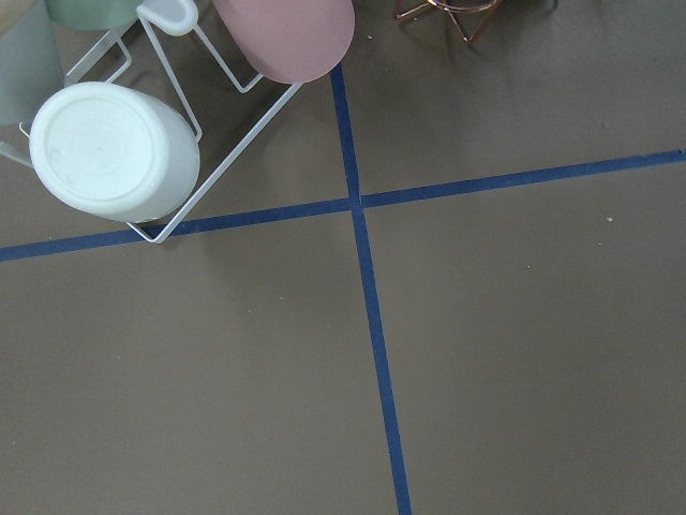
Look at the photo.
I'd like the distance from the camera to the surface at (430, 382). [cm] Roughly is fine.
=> 38 centimeters.
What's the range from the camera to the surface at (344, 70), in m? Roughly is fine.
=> 0.39 meters.
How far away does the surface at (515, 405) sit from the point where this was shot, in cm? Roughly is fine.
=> 38 centimeters.
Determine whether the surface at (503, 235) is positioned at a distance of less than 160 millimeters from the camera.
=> No.
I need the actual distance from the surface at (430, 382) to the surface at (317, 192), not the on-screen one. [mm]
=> 168 millimeters.
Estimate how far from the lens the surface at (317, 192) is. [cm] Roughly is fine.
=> 38 centimeters.
